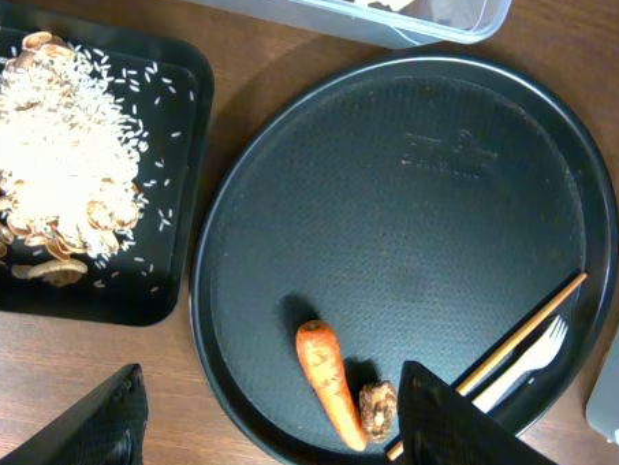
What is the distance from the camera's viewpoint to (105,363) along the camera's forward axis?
0.332 meters

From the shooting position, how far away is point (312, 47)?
318 mm

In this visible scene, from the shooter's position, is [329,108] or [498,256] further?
[498,256]

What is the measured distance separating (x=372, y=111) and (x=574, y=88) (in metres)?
0.175

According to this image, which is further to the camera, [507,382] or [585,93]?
[507,382]

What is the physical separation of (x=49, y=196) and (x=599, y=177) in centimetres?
42.1

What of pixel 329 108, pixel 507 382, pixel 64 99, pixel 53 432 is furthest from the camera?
pixel 507 382

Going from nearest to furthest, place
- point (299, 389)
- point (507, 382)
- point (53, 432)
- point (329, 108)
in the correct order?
point (53, 432)
point (329, 108)
point (299, 389)
point (507, 382)

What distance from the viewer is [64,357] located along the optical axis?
12.74 inches

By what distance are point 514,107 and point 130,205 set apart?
304 mm

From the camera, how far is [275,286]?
0.348 meters

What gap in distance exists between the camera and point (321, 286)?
0.357 metres

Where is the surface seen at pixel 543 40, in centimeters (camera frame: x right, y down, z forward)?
(18.3, -15.1, 36.0)

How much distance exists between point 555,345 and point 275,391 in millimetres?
254

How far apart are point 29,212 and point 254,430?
23.6 centimetres

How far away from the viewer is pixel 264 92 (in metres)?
0.317

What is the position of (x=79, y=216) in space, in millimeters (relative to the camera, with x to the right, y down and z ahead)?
(-158, -11, 293)

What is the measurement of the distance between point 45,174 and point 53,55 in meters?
0.077

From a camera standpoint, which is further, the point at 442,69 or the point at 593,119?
the point at 593,119

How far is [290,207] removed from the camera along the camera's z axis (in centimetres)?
33.7

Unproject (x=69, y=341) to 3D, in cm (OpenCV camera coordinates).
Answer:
(-18.2, 8.2, 32.2)

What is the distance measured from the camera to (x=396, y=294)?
1.230 ft

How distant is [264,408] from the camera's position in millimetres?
368
